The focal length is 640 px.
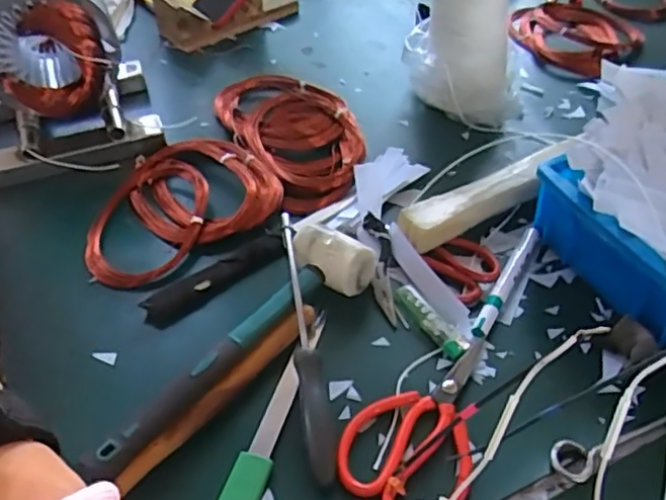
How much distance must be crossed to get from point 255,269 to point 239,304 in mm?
37

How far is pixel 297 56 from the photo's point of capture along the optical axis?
0.872 meters

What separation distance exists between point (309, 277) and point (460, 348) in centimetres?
14.2

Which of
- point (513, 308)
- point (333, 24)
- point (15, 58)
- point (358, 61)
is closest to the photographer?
point (513, 308)

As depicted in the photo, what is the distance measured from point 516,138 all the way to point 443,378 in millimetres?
350

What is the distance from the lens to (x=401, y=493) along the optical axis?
1.449 feet

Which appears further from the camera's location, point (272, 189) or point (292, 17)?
point (292, 17)

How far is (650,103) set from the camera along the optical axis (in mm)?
582

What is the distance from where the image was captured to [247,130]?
0.720 meters

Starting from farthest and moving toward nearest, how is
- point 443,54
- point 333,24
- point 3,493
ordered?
point 333,24 → point 443,54 → point 3,493

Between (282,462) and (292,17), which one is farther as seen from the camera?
(292,17)

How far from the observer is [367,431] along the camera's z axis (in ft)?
1.588

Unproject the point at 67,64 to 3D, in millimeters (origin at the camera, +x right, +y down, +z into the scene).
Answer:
(-317, -222, 768)

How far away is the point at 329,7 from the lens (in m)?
1.016

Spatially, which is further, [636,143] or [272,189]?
[272,189]

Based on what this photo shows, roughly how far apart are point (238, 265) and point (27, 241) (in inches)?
10.57

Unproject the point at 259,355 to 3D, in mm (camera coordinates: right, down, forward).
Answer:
(-60, 86, 522)

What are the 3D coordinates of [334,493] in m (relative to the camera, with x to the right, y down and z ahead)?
(0.001, 0.170, 0.448)

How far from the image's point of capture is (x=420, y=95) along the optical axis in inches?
30.86

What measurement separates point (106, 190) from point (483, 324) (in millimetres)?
431

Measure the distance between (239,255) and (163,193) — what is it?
13.4cm

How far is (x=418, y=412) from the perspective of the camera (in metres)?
0.487

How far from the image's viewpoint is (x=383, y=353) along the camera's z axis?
53.5 cm
